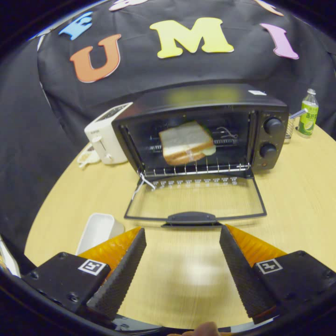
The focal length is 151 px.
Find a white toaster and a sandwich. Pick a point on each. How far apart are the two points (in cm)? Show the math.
White toaster: pixel (107, 135), depth ≈ 34.3 cm
Sandwich: pixel (186, 142), depth ≈ 27.4 cm
Offset across the image ≈ 20.8 cm
Depth offset = 34.3 − 27.4 = 6.9 cm
Total distance = √(offset across the image² + depth offset²) = √(20.8² + 6.9²) = 21.9 cm
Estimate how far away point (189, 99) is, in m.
0.242
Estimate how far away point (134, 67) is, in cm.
47.7
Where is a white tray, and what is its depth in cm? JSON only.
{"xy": [96, 232], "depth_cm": 23.3}
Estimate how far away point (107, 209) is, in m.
0.296
